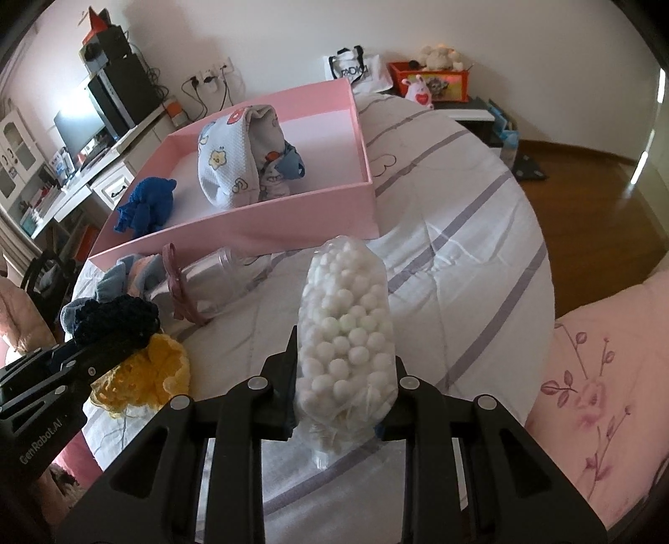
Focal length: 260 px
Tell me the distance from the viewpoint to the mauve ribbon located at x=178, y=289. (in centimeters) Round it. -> 14 centimeters.
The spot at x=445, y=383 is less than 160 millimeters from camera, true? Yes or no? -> Yes.
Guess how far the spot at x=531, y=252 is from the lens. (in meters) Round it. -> 0.14 meters.
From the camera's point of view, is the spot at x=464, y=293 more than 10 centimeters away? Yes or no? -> Yes.
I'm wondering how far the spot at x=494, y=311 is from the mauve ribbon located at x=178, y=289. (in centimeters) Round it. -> 19 centimeters.
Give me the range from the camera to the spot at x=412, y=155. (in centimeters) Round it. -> 21 centimeters.
